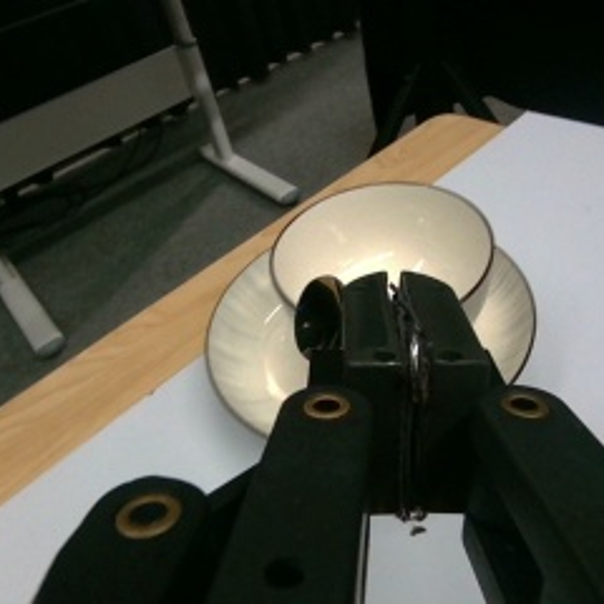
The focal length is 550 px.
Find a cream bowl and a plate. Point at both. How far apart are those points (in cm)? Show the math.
Cream bowl: pixel (391, 227), depth ≈ 31.7 cm
Plate: pixel (257, 366), depth ≈ 30.7 cm
Offset across the image ≈ 11.0 cm
Depth offset = 31.7 - 30.7 = 1.0 cm
Straight-line distance = √(offset across the image² + depth offset²) = √(11.0² + 1.0²) = 11.0 cm
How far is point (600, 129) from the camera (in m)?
0.447
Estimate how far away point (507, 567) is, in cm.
7.1
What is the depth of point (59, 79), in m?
1.550
